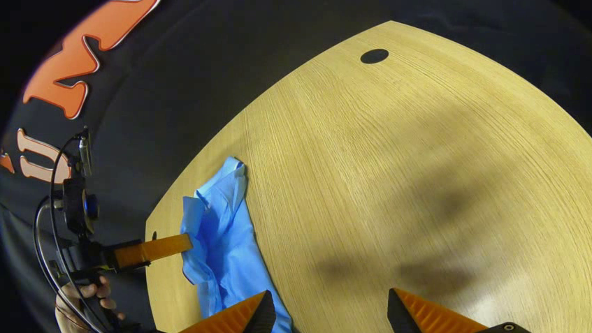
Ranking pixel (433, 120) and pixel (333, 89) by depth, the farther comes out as pixel (333, 89).
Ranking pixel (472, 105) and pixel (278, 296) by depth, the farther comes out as pixel (278, 296).
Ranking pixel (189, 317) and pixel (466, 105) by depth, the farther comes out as pixel (189, 317).
